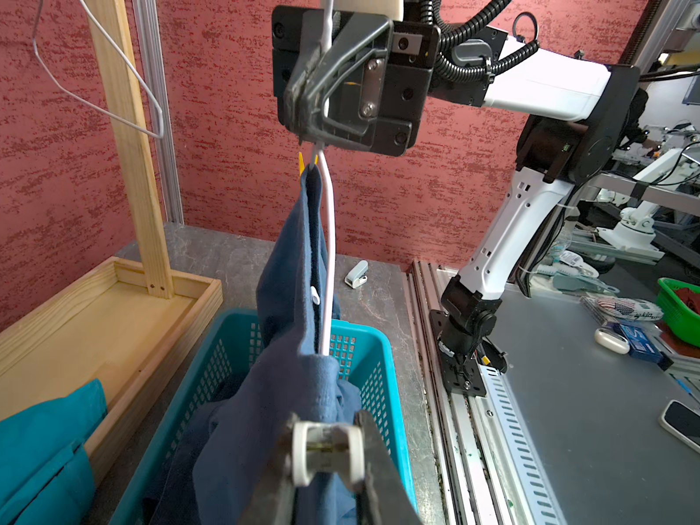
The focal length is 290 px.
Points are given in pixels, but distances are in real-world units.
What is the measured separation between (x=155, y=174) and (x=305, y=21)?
803 millimetres

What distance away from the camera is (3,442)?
319 mm

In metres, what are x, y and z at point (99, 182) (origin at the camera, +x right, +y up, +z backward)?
(-0.528, 0.158, -0.577)

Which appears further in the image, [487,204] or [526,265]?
[487,204]

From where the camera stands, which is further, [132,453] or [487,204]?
[487,204]

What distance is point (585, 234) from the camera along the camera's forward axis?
1.26 m

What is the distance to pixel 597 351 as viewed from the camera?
2.291 ft

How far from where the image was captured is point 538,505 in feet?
1.36

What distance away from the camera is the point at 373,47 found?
15.6cm

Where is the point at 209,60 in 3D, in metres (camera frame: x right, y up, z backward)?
(-0.331, 0.444, -0.663)

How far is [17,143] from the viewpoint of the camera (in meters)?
0.41

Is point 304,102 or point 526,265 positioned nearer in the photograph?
point 304,102

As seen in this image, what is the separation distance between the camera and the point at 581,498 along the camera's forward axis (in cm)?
43.4

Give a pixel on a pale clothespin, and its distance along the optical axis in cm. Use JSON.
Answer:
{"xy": [326, 450], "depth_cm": 7.5}

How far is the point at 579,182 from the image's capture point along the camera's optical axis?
40.5 centimetres

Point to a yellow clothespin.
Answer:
(301, 164)

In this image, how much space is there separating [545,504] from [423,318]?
1.126 feet

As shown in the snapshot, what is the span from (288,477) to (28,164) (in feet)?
2.16

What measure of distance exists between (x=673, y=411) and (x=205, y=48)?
115.7 cm
